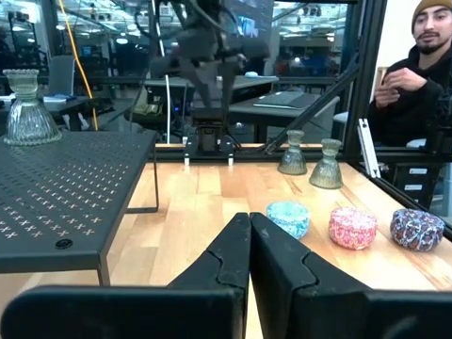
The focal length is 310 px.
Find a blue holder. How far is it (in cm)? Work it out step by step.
Location: (287, 213)
Endpoints: (273, 203), (307, 228)
Size in pixels = sqrt((307 - 273)**2 + (228 - 203)**2) = 42 px
Actual size ~ 6.3 cm
Depth = focal length * actual size / size in pixels = 310 * 6.3 / 42 = 46.5 cm
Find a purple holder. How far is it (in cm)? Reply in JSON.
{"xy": [415, 227], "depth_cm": 40.6}
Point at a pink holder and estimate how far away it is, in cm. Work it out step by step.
Location: (352, 222)
Endpoints: (347, 248), (357, 209)
Size in pixels = sqrt((357 - 347)**2 + (248 - 209)**2) = 40 px
Actual size ~ 5.8 cm
Depth = focal length * actual size / size in pixels = 310 * 5.8 / 40 = 45.0 cm
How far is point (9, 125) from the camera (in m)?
0.390
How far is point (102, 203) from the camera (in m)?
0.237
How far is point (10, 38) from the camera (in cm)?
313.0
